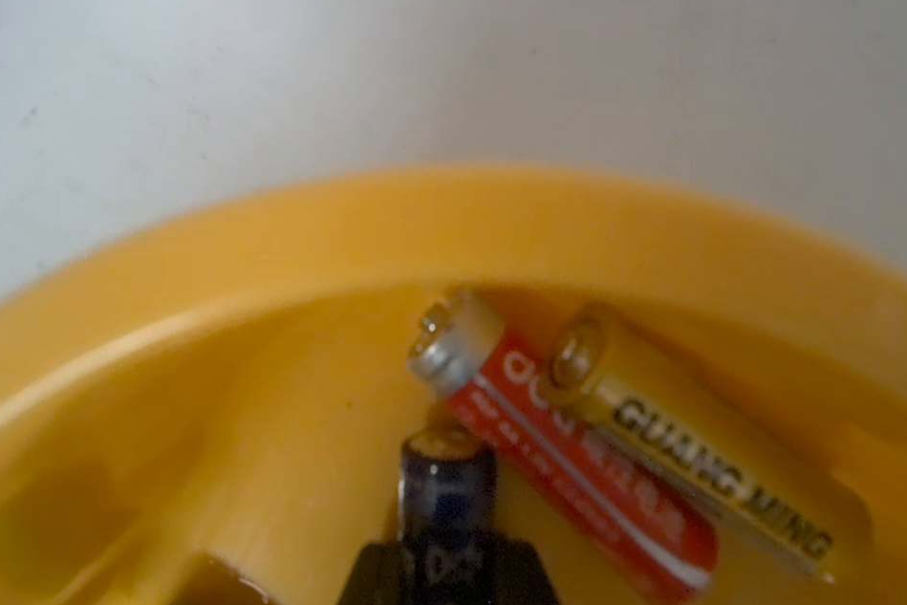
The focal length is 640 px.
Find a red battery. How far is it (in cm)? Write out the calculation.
Pixel: (572, 475)
Edge pixels: (425, 314), (704, 590)
Apparent size = √((704 - 425)² + (590 - 314)²) = 392 px
Actual size ≈ 4.9 cm
Depth = focal length · actual size / apparent size = 640 · 4.9 / 392 = 8.0 cm
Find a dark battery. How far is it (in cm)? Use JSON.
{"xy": [447, 475], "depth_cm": 8.1}
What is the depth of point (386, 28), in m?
0.092
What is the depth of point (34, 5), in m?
0.091
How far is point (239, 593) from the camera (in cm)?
9.7
